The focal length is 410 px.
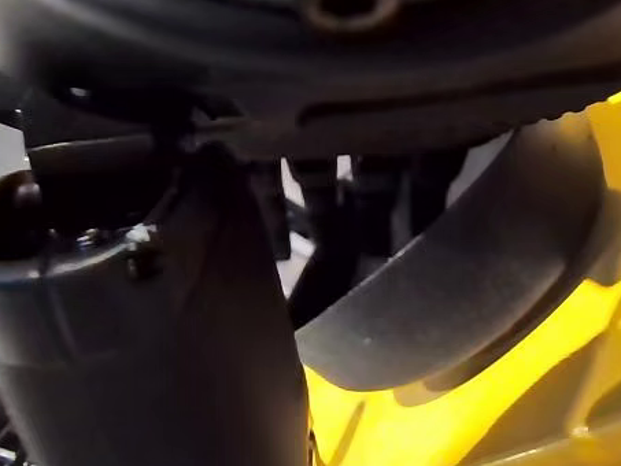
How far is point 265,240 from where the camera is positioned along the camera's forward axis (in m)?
0.07

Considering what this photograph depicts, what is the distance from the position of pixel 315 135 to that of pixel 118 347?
1.47 inches

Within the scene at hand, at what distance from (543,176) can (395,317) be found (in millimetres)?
56

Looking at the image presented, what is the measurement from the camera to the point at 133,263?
4.9cm

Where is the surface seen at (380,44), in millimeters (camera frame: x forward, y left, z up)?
(44, -8, 20)

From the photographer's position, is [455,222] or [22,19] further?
[455,222]

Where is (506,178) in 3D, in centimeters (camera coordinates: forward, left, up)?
(10.8, -5.1, 1.4)

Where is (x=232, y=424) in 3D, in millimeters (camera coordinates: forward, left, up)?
(62, 11, -28)

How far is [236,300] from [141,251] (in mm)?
17

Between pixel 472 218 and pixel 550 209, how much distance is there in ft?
0.09

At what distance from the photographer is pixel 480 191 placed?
107mm

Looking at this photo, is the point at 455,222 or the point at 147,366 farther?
the point at 455,222

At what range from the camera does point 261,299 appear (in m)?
0.07

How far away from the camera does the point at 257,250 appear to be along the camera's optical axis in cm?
6.5

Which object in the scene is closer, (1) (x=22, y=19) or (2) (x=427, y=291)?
(1) (x=22, y=19)

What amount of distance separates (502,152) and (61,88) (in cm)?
9.9

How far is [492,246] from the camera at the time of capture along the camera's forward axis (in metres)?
0.11

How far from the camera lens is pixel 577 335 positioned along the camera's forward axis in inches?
4.38

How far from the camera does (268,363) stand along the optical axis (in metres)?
0.07

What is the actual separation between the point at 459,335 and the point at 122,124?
3.91 inches

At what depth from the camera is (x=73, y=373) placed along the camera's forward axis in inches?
1.99
